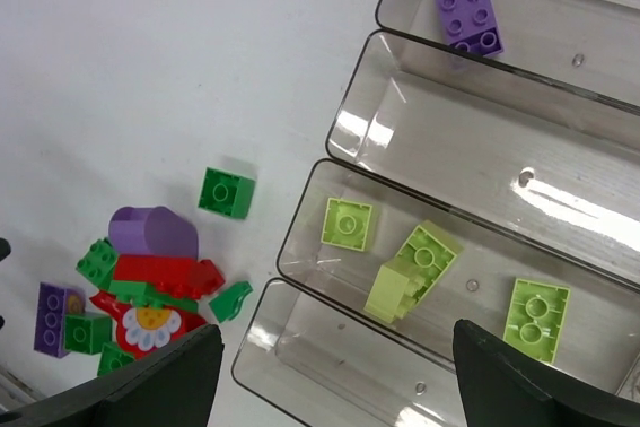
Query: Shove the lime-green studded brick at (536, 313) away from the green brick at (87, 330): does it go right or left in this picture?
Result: Right.
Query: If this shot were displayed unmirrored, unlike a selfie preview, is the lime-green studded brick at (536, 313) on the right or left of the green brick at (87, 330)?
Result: Right.
